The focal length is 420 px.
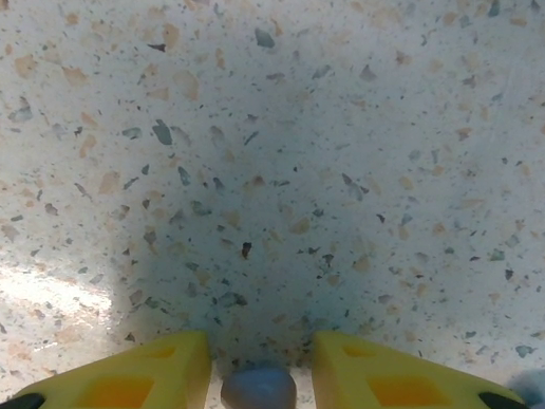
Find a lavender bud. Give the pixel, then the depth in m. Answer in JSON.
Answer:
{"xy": [259, 395], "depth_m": 0.087}

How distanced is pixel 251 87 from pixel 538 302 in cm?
8.1

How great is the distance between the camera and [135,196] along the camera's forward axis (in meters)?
0.082

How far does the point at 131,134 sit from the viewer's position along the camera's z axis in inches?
3.12

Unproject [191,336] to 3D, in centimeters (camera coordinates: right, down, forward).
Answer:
(-1.7, 2.8, 8.6)

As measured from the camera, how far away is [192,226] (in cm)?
8.5

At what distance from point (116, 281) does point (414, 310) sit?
66 millimetres

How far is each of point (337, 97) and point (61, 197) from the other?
58 mm

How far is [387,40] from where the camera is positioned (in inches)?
3.15

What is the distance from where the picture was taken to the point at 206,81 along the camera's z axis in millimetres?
78

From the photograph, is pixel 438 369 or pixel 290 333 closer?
pixel 438 369

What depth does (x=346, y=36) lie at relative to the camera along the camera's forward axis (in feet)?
0.259

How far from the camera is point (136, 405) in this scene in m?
0.071

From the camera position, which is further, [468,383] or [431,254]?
[431,254]

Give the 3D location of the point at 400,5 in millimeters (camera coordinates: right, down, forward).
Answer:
(24, -38, 79)

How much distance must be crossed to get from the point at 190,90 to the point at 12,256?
1.99 inches

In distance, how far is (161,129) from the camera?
0.261ft
